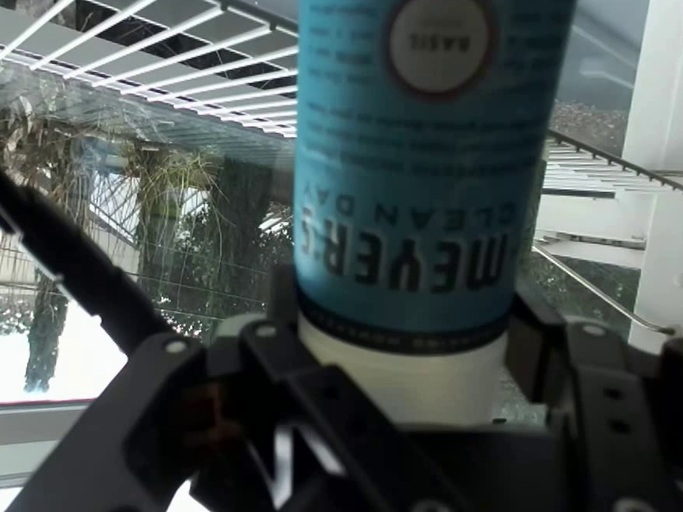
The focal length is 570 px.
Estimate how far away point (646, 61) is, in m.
0.608
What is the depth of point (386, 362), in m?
0.126
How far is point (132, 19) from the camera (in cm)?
30.8
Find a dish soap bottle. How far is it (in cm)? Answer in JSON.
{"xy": [420, 184], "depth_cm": 11.2}
